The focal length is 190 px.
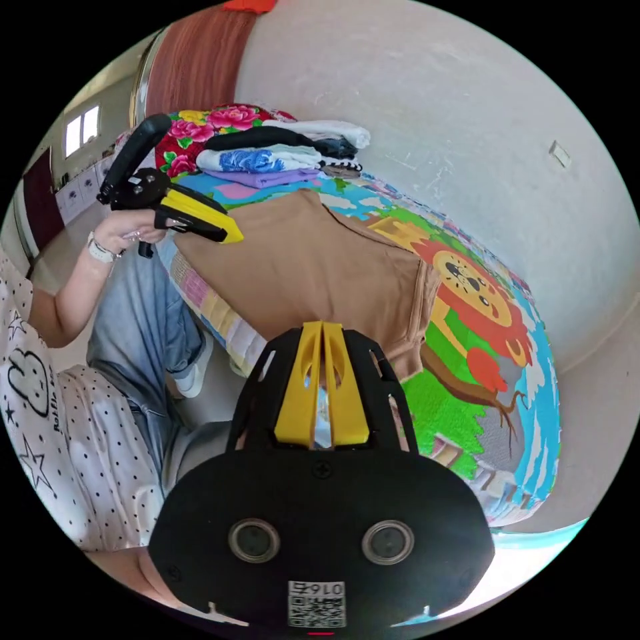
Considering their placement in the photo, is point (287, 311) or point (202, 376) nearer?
point (287, 311)

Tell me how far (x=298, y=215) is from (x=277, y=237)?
0.375ft

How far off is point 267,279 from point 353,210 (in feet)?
1.580

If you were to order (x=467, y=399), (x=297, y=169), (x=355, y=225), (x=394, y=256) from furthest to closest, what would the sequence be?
1. (x=297, y=169)
2. (x=355, y=225)
3. (x=394, y=256)
4. (x=467, y=399)

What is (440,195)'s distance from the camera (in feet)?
2.922

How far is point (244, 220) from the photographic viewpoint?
37.1 cm

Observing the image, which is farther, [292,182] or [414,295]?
[292,182]

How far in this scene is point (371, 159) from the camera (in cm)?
97.2

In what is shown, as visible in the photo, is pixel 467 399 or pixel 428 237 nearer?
pixel 467 399

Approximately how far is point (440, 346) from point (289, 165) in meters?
0.809

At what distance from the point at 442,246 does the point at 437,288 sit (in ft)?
1.136

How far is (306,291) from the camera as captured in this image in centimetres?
27.8

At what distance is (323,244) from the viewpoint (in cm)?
35.3

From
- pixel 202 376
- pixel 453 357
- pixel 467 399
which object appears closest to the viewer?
pixel 467 399

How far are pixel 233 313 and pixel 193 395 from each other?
84.7 cm

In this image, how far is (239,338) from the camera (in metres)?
0.303

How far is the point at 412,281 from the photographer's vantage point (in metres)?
0.327

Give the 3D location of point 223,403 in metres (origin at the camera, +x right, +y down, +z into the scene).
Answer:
(-0.522, 0.407, 0.862)

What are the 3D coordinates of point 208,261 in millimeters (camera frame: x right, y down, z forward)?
(-205, -117, 291)

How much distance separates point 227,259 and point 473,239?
1317mm

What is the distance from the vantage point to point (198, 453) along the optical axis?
1.059ft

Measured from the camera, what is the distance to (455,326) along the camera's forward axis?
32.9 cm

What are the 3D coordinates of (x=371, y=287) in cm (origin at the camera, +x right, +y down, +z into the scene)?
(8.4, -6.5, 30.5)
